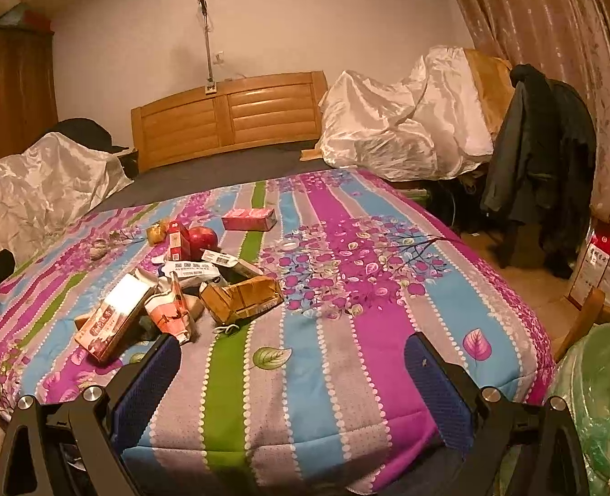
1. Range to the carton near x=115, y=314?
32.2 centimetres.
2. The cup near x=169, y=314 and the spot at x=484, y=338: distance?
42.4 centimetres.
3. I'm trying to tell which is farther from the camera, the spot at x=352, y=287 or the spot at x=357, y=124.
The spot at x=357, y=124.
4. The spot at x=328, y=346 is it farther from camera than the paper bag near x=246, y=297? Write 1 for yes and 0 for no.
0
5. Tell me the depth offset from the cup near x=169, y=314 to the spot at x=373, y=129.
96.9 centimetres.
6. Checking: how far is the spot at x=484, y=338 from my camera right now?
28.0 centimetres.
7. In the actual world, the spot at x=328, y=346 is how far from the spot at x=357, y=124?
134.7 centimetres.
